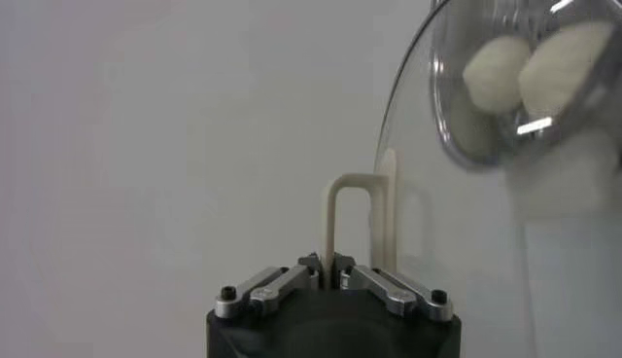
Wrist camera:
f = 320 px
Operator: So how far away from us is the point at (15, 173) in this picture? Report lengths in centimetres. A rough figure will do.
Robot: Roughly 59 centimetres.
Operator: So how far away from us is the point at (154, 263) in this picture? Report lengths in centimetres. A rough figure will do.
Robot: Roughly 55 centimetres.
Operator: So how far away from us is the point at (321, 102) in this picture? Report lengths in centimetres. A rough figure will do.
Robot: Roughly 60 centimetres.
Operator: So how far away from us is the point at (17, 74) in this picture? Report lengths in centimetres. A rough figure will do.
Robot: Roughly 63 centimetres.
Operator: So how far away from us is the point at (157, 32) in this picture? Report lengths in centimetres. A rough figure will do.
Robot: Roughly 64 centimetres.
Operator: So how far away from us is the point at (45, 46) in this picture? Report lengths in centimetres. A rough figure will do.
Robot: Roughly 64 centimetres.
